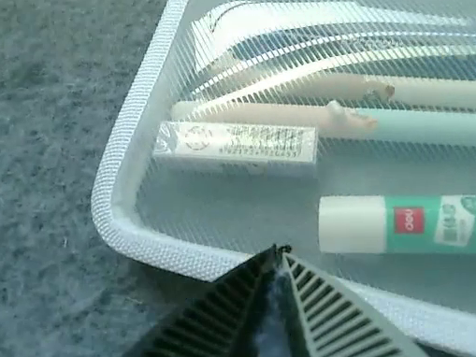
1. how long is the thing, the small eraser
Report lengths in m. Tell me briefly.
Approximately 0.063 m.
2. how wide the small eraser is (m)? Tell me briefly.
Best guess: 0.019 m.
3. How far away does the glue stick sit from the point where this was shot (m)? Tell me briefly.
Depth: 0.139 m.
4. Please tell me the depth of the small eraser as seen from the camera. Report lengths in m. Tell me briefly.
The camera is 0.158 m from the small eraser.
